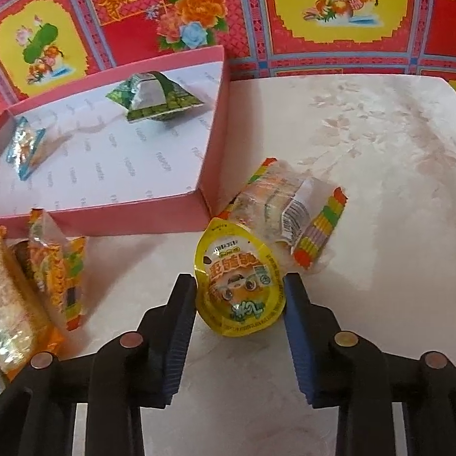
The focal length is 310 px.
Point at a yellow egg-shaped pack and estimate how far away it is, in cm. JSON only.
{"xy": [240, 290], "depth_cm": 11.1}
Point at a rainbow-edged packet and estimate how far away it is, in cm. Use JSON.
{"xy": [290, 213], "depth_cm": 13.5}
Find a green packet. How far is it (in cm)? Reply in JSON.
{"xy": [154, 97], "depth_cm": 20.5}
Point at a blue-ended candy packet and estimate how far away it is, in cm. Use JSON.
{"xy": [25, 149], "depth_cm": 22.9}
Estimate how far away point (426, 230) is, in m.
0.135
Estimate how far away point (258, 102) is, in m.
0.230
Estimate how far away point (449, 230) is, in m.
0.132
